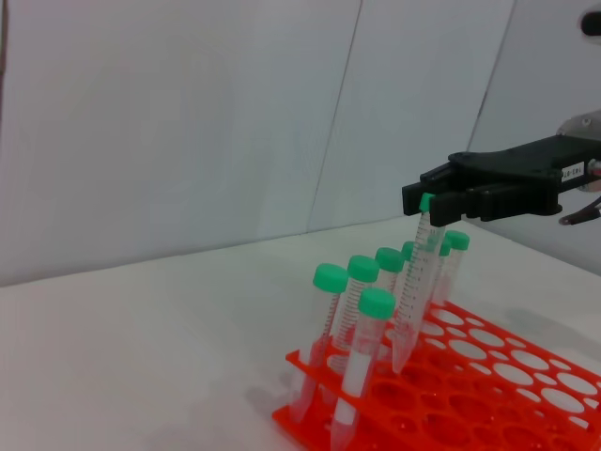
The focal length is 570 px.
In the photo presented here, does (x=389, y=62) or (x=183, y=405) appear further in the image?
(x=389, y=62)

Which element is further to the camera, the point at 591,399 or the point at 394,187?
the point at 394,187

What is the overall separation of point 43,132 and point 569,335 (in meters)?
0.58

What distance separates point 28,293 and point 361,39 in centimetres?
46.6

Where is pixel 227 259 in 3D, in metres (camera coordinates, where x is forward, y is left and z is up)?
(0.636, 0.074, -0.035)

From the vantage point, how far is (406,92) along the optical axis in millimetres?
807

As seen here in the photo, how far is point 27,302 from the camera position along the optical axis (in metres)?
0.47

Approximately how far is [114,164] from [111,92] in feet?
0.22

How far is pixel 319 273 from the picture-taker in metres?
0.35

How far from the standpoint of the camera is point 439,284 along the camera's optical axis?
1.606 feet

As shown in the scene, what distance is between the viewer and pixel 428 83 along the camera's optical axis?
0.84 metres

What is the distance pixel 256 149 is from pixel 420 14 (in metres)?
0.30

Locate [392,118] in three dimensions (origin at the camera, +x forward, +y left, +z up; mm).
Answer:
(811, -139, 155)

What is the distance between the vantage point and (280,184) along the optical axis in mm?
697

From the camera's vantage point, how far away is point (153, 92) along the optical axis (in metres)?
0.52

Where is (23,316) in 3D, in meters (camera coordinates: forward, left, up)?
(0.452, 0.211, -0.069)

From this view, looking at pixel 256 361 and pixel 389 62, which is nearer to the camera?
pixel 256 361

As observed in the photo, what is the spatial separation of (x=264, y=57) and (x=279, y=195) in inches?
6.89

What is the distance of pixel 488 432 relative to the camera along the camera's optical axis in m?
0.35

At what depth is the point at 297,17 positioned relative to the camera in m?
0.61

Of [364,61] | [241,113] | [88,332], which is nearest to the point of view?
[88,332]

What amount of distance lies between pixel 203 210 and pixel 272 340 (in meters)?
0.19

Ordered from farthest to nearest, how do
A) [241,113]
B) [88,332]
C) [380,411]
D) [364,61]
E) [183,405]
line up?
[364,61], [241,113], [88,332], [183,405], [380,411]
